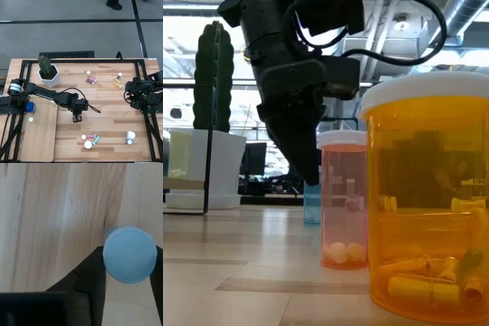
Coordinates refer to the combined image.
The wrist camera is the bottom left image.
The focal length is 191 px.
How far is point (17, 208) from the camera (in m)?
0.150
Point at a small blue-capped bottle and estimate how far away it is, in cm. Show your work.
Position in the image: (130, 255)
Edges: (130, 226), (130, 283)
Size in the image = 283 − 226 = 57 px
Physical size ≈ 2.6 cm
Distance = focal length × physical size / size in the image = 191 × 2.6 / 57 = 8.7 cm
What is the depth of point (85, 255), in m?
0.152
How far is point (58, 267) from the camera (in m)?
0.152
